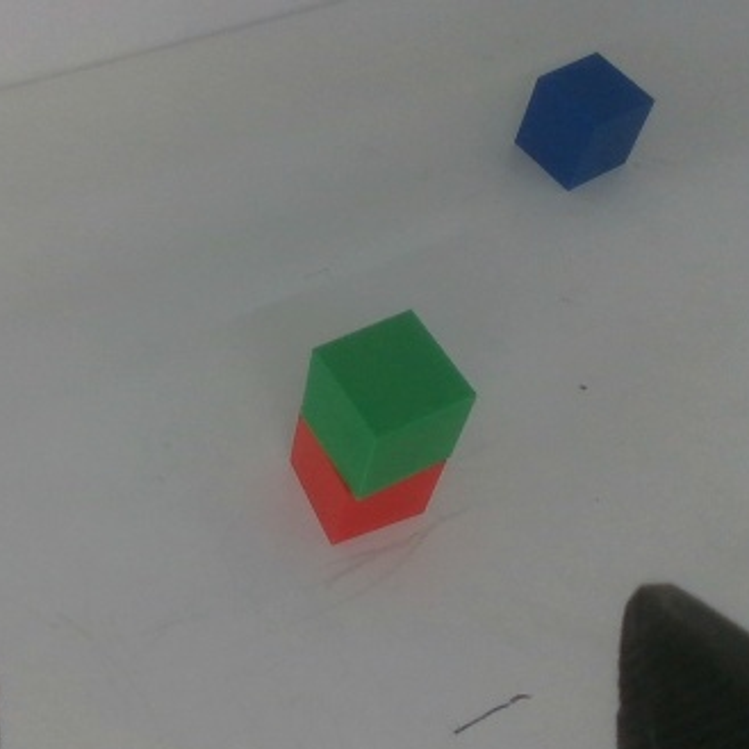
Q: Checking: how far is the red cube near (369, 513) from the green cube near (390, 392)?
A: That's roughly 8.7 cm.
